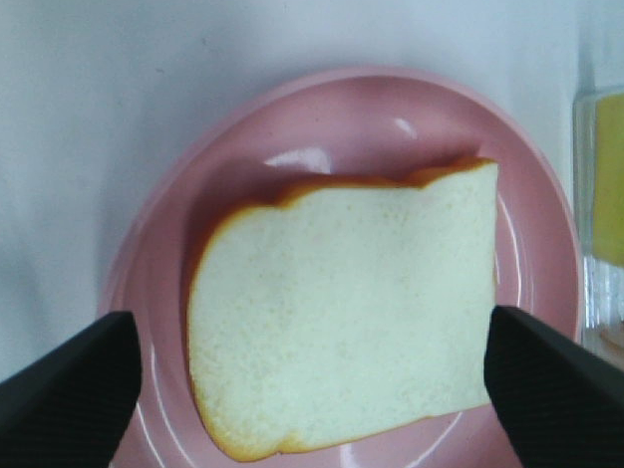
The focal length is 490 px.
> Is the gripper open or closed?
The gripper is open.
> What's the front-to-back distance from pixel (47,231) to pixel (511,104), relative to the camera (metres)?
about 0.068 m
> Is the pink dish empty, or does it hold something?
The pink dish holds something.
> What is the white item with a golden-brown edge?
Sliced bread
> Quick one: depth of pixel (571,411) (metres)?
about 0.088 m
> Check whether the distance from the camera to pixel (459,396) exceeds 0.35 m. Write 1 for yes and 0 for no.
0
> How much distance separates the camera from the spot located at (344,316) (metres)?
about 0.186 m
